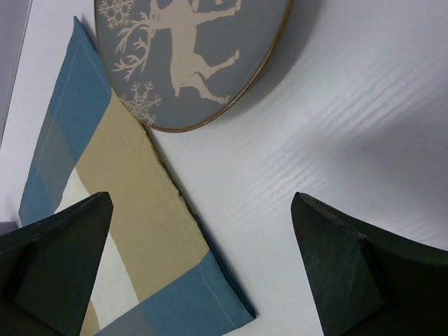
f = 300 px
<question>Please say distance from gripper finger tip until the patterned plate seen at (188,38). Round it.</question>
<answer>5 in</answer>
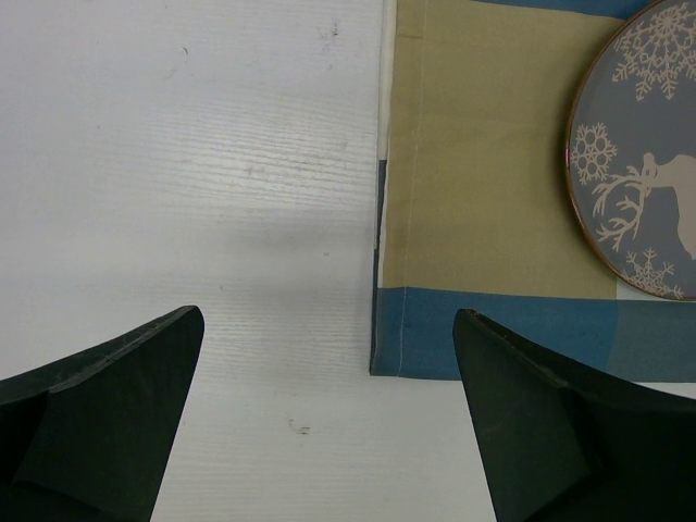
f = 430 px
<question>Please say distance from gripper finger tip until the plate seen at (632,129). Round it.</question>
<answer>11 in</answer>
